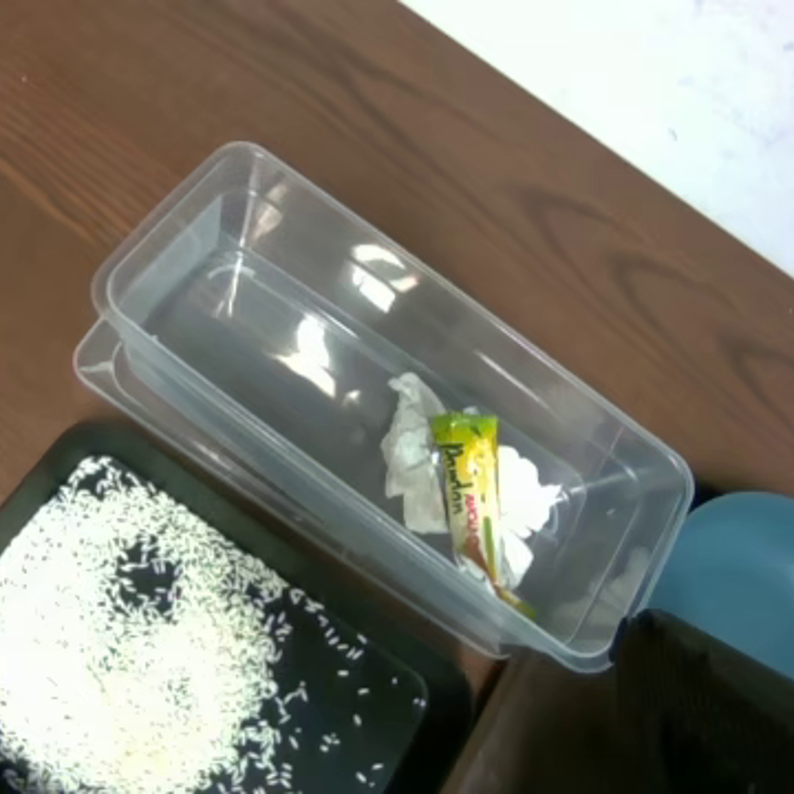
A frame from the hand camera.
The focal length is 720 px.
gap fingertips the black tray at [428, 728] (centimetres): 36
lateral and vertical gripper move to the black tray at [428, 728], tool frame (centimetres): 8 to the right, 28 down
